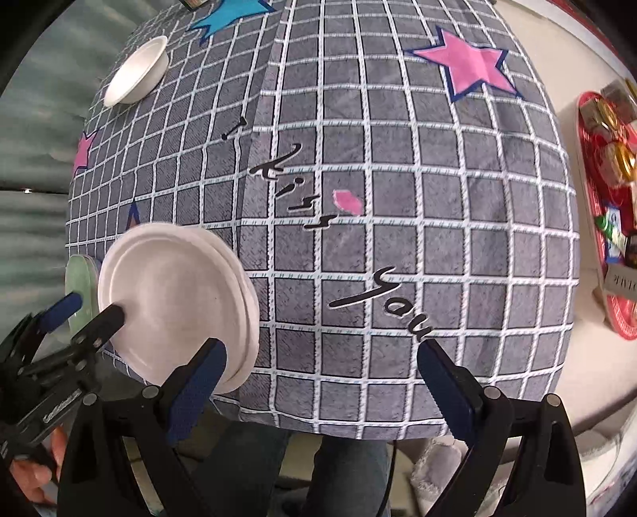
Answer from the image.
Can you tell how far the spot at pixel column 124, row 286 is from the camera? Answer: 151 mm
Is the spot at pixel column 283, row 154 farther from the camera than the spot at pixel column 489, row 268? True or false? Answer: true
What is the depth value of the spot at pixel column 343, row 181? Answer: 173 mm
